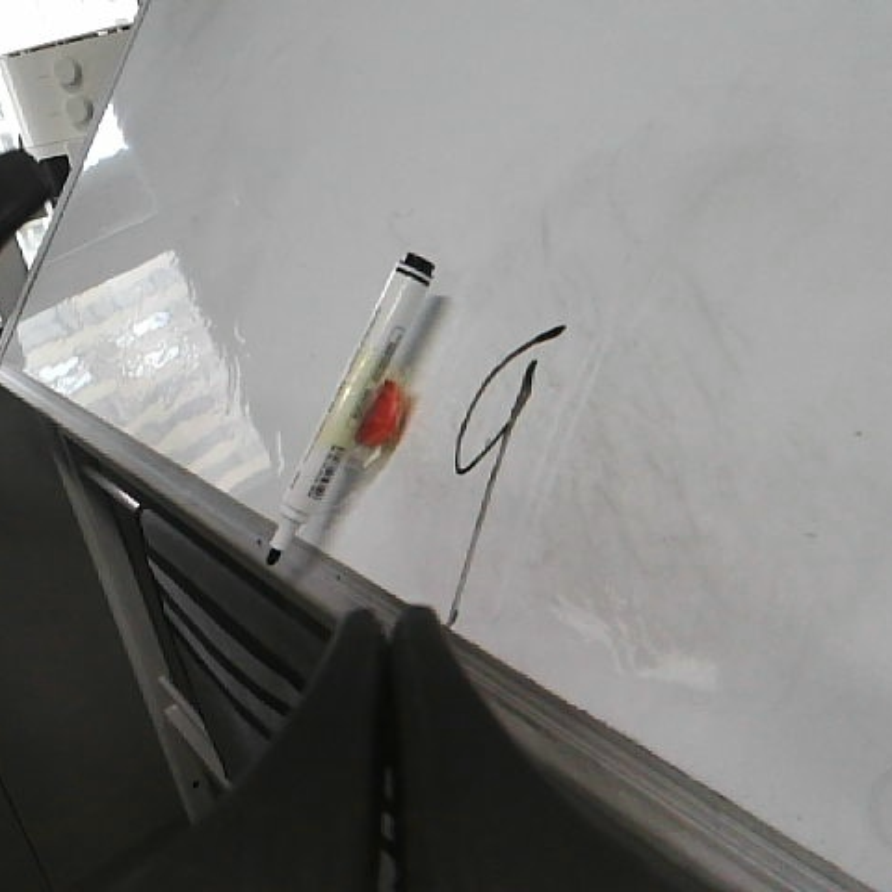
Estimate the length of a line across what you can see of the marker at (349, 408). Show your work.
True size: about 13.7 cm
Edge pixels: (274, 564), (422, 258)
Apparent size = sqrt((422 - 274)^2 + (564 - 258)^2) = 340 px
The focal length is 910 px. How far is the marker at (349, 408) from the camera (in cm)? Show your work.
Distance = focal length * true size / apparent size = 910 * 13.7 / 340 = 36.7 cm
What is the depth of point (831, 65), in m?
0.269
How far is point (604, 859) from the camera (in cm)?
6.3
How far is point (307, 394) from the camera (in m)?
0.428
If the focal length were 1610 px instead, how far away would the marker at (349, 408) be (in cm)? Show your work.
Distance = focal length * true size / apparent size = 1610 * 13.7 / 340 = 64.9 cm
